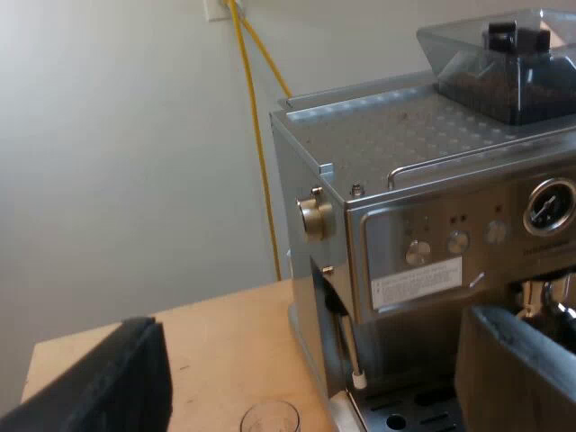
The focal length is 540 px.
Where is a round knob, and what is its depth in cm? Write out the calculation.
Pixel: (418, 249)
Endpoints: (418, 240), (418, 265)
Size in the image = 265 - 240 = 25 px
True size ~ 1.8 cm
Depth = focal length * true size / size in the image = 540 * 1.8 / 25 = 38.9 cm
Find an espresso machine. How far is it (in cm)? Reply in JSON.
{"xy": [428, 191], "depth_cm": 35.3}
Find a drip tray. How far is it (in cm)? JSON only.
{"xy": [420, 407], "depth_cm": 53.2}
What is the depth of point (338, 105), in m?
0.53
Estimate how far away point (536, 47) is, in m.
0.45
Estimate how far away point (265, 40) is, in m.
1.14
